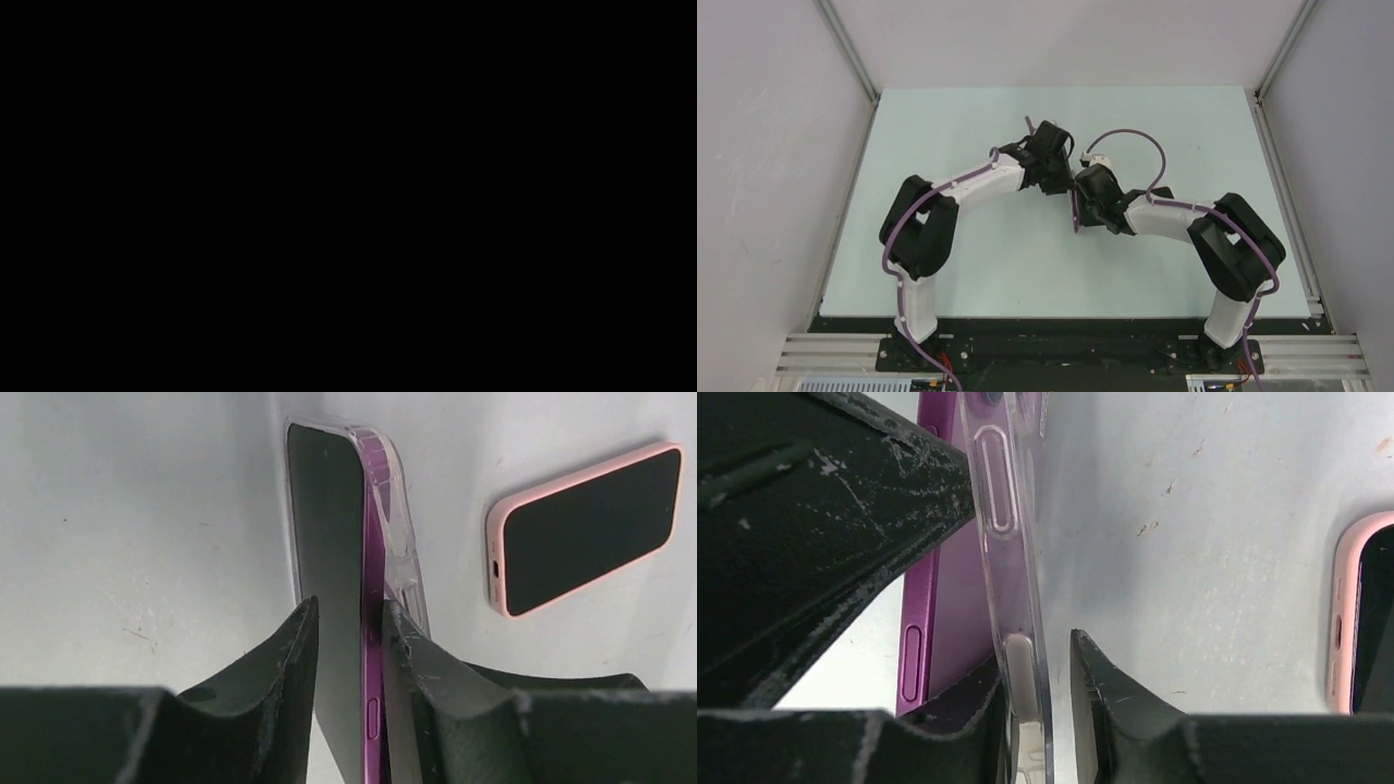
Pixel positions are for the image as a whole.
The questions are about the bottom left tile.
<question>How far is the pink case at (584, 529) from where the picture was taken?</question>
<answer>26.9 centimetres</answer>
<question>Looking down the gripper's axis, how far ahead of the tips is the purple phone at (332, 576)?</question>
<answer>1.7 centimetres</answer>
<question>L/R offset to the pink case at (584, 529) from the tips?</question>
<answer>right: 14.0 centimetres</answer>
